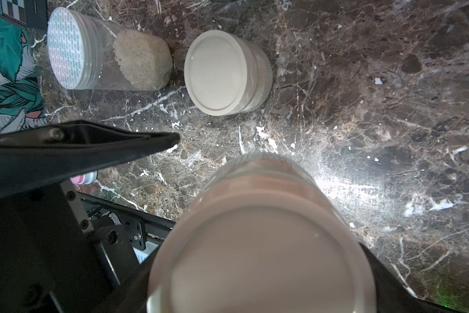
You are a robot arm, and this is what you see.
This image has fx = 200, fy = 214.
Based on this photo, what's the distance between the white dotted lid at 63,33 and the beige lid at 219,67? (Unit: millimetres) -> roughly 188 millimetres
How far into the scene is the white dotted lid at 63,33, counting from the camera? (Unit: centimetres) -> About 22.9 centimetres.
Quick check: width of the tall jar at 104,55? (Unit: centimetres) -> Best guess: 8.1 centimetres.
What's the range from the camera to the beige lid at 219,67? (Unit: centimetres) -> The depth is 20.4 centimetres.
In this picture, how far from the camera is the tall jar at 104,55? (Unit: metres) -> About 0.239 metres from the camera.
